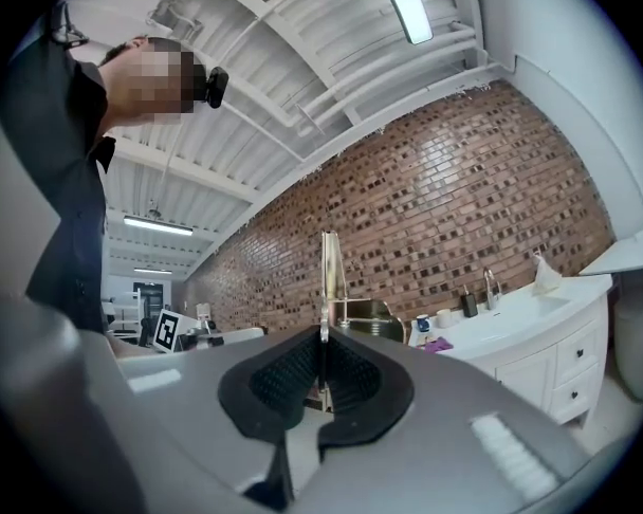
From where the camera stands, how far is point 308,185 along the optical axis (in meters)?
1.652

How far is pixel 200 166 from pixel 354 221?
6.599 ft

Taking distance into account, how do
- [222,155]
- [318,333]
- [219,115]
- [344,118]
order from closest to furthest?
[318,333] → [219,115] → [344,118] → [222,155]

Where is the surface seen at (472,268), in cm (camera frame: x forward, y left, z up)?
(77.2, -92.6, -8.1)

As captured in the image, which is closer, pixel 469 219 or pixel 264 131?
pixel 469 219

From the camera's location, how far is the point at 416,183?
1011mm

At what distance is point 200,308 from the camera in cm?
273.4

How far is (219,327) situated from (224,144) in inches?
119.06

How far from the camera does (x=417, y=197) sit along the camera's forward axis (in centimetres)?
100.4

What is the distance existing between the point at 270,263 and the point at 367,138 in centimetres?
171.8

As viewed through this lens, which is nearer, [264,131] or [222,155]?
[264,131]

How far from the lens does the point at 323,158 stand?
153.6 cm

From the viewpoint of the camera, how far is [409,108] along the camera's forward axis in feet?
3.280

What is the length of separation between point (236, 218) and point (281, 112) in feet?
7.315

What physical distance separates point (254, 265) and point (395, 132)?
86.56 inches

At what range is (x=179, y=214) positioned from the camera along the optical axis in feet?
7.329

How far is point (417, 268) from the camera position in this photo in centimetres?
98.1

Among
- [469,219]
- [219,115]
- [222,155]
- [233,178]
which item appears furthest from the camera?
[233,178]

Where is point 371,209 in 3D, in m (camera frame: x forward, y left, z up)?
(1.207, -0.399, 0.372)

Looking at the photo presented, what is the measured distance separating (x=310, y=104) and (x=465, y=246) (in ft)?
5.345

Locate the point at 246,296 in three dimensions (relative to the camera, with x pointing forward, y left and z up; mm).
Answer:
(2122, 1045, -565)

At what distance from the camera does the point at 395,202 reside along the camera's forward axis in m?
1.099

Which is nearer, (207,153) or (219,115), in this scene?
(219,115)
